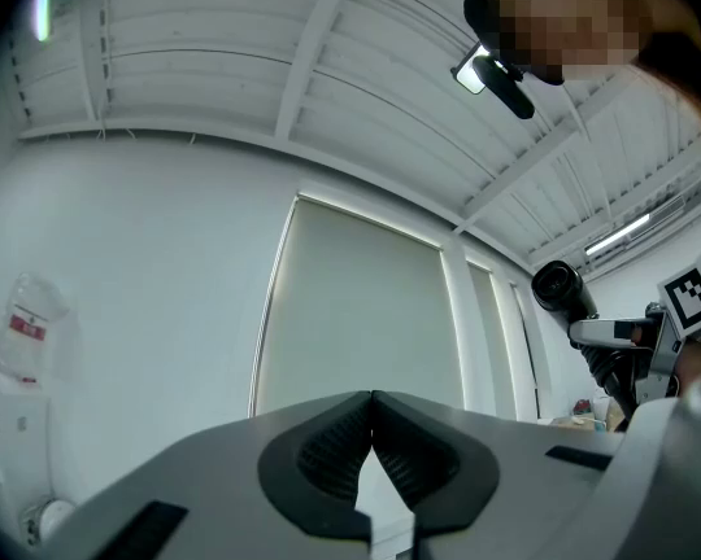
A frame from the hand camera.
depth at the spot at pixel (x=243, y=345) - 0.917 m
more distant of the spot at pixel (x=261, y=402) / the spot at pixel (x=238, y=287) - The spot at pixel (x=238, y=287)
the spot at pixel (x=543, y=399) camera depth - 1.755 m
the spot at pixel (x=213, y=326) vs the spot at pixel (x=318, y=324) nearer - The spot at pixel (x=213, y=326)
